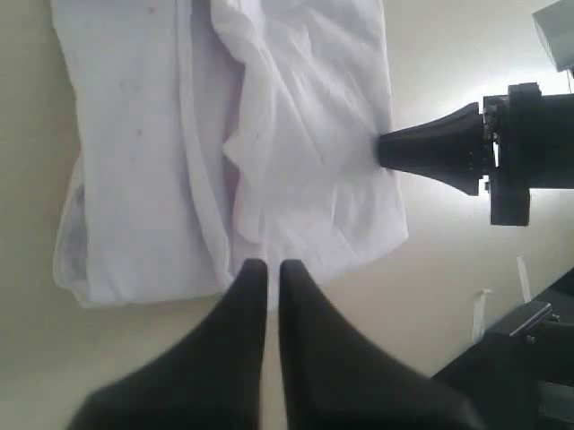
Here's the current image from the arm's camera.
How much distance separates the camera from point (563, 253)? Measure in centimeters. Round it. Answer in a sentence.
From where the picture was taken, point (563, 253) is about 63 cm away.
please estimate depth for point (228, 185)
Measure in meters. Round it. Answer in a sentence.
In this image, the depth of point (228, 185) is roughly 0.24 m.
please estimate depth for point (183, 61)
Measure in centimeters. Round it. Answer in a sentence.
Along the camera's viewing axis, point (183, 61) is 23 cm out.
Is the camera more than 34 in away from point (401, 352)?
nope
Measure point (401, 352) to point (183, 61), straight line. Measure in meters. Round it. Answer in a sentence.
As the crow flies, point (401, 352) to point (183, 61) is 0.28 m.
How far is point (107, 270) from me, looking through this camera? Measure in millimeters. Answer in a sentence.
From where the picture was taken, point (107, 270) is about 196 mm away.
